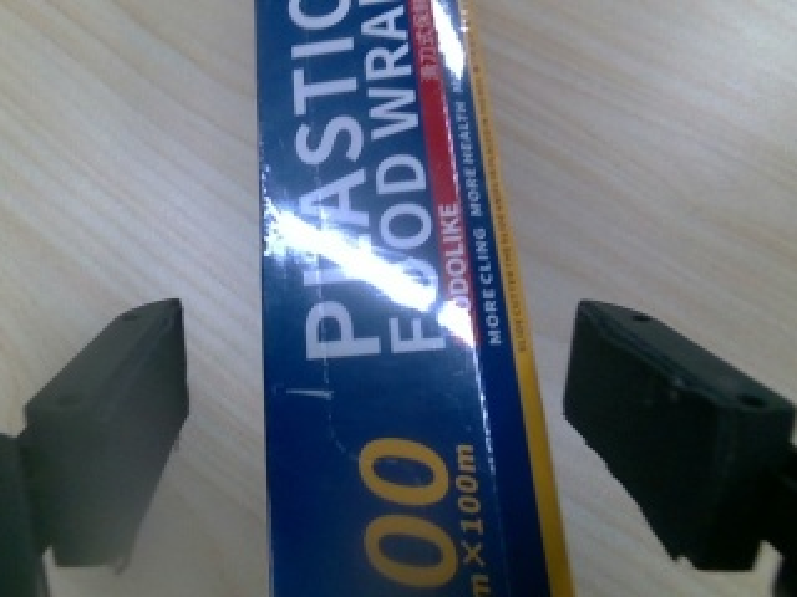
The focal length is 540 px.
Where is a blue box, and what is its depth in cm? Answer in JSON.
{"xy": [399, 309], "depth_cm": 9.9}
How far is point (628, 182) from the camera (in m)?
0.161
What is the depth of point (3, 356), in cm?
15.3
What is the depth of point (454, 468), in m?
0.091
